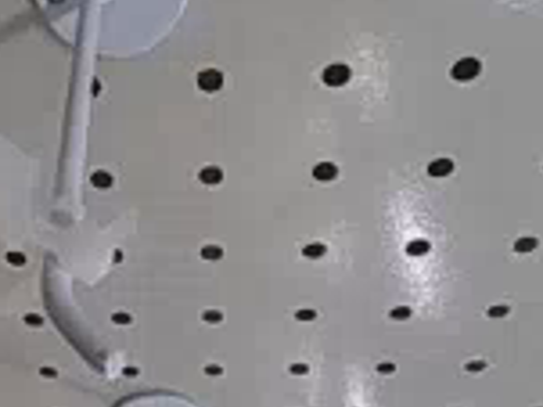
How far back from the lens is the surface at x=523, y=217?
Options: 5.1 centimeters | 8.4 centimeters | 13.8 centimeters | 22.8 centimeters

22.8 centimeters

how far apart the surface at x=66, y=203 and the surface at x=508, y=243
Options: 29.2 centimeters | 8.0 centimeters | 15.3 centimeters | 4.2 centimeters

15.3 centimeters

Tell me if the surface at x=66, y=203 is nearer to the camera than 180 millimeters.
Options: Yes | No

Yes

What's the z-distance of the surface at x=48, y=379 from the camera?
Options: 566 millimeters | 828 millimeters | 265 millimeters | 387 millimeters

265 millimeters

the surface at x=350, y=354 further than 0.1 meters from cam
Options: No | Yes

Yes

